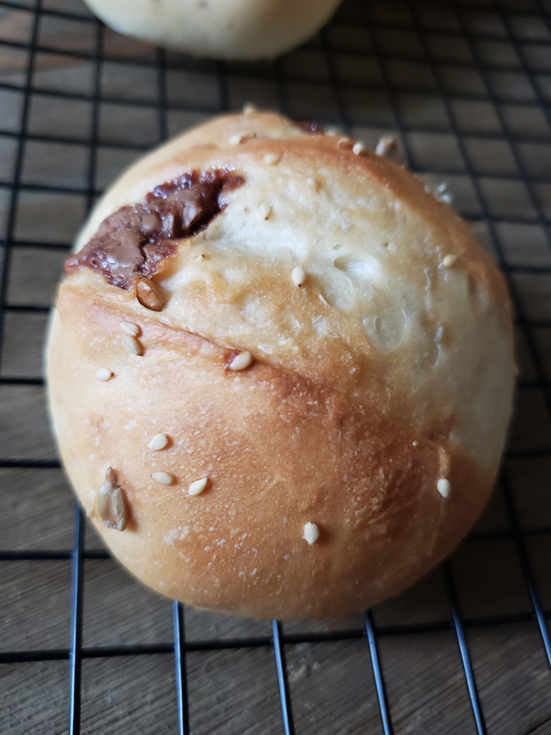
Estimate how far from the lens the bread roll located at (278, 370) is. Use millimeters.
about 110 mm

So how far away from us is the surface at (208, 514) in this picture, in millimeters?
about 110 mm

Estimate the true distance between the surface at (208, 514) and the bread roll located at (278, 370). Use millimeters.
about 24 mm

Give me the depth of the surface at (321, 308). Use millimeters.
about 114 mm

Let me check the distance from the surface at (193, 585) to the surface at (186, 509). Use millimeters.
about 12 mm

